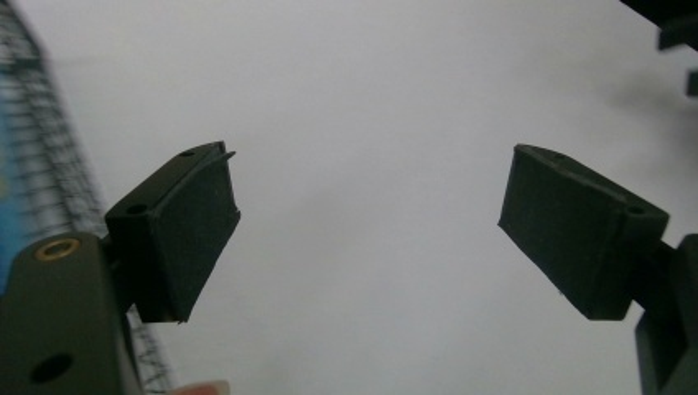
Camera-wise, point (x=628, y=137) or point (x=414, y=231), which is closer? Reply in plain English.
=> Point (x=414, y=231) is in front.
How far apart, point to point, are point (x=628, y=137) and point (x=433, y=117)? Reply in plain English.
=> It comes to 197mm.
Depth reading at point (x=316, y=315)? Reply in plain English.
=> Around 198mm.
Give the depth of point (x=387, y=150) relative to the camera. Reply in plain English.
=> 268mm.
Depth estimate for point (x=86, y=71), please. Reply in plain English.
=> I'd say 249mm.
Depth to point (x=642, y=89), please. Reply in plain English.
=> About 382mm.
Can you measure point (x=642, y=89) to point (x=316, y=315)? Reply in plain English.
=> Around 423mm, point to point.
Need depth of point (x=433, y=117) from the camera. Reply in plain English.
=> I'd estimate 296mm.
